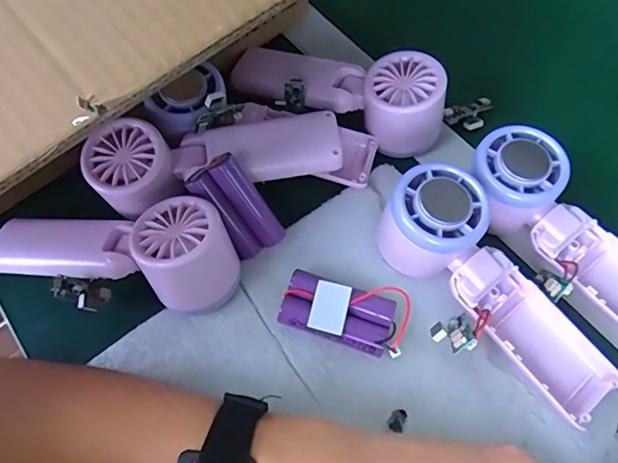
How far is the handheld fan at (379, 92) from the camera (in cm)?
36.3
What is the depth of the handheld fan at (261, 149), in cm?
33.4
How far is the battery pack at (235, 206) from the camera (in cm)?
32.3
